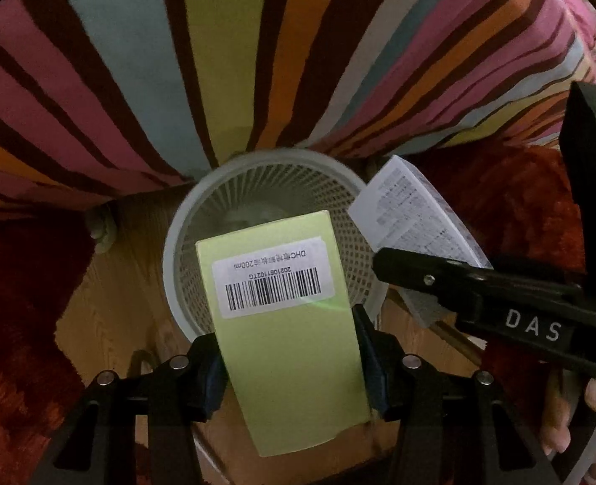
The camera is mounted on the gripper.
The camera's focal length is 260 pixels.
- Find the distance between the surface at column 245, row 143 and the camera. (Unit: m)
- 0.191 metres.
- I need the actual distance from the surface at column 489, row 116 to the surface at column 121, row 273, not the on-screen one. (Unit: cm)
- 59.3 centimetres.
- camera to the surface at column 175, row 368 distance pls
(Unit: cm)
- 7.3 centimetres.
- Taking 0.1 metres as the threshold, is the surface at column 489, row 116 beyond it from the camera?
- Yes.
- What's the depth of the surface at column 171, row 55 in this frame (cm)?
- 7.7 centimetres.
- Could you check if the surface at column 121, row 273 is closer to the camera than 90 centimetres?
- Yes.
